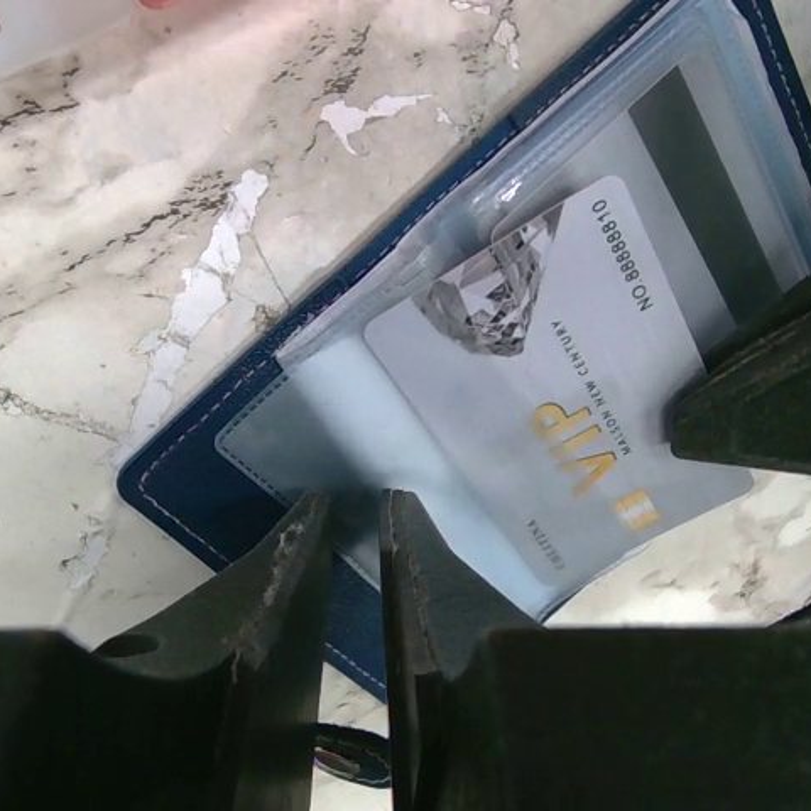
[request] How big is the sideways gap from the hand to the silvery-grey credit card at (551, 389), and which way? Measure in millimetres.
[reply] 39 millimetres right to line up with the silvery-grey credit card at (551, 389).
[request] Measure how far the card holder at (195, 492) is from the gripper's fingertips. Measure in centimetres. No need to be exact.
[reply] roughly 3 centimetres
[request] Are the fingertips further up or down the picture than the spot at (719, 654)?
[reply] The fingertips are further up in the picture.
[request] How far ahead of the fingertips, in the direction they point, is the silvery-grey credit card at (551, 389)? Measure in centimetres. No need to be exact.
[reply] About 2 centimetres.
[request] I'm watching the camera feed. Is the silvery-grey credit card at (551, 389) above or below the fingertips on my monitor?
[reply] In the image, the silvery-grey credit card at (551, 389) is above the fingertips.
